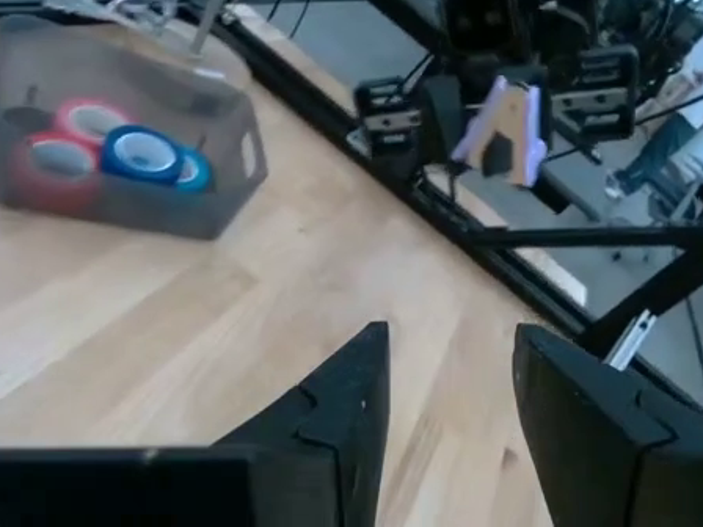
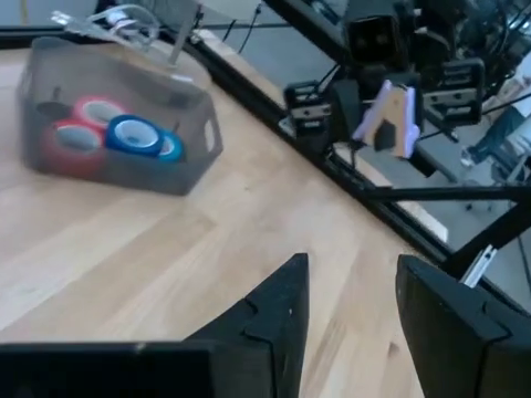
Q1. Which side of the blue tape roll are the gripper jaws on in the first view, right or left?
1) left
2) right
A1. 2) right

